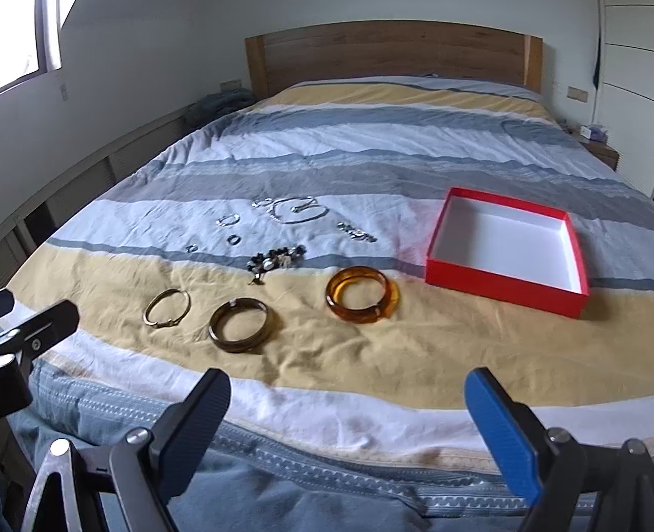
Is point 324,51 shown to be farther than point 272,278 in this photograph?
Yes

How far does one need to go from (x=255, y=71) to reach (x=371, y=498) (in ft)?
7.250

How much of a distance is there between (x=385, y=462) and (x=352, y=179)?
52.2 centimetres

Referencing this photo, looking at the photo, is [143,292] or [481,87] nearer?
[143,292]

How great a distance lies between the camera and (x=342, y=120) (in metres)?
1.079

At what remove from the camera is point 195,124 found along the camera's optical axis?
1793 millimetres

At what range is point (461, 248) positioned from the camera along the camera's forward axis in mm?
405

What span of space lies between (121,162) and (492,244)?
5.892 ft

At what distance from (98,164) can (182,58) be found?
3.215 feet

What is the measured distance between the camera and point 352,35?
1508 millimetres

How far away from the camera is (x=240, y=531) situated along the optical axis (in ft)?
0.489

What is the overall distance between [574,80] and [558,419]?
224.5 cm

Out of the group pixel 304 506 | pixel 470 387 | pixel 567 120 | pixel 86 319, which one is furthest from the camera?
pixel 567 120

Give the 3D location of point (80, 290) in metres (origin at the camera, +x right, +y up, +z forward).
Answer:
(-0.434, -0.036, 0.419)

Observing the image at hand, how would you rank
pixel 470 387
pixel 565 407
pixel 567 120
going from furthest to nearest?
pixel 567 120
pixel 565 407
pixel 470 387

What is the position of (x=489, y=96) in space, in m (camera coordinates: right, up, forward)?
(0.795, 0.870, 1.251)

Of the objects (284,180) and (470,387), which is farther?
(284,180)

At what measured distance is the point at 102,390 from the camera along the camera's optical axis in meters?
0.259

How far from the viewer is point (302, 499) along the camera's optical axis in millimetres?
178

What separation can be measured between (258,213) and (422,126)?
70.8 cm

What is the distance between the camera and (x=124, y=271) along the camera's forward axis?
1.446 ft

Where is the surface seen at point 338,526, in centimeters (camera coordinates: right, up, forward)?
(0.4, -17.5, 15.8)

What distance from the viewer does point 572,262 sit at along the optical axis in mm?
330
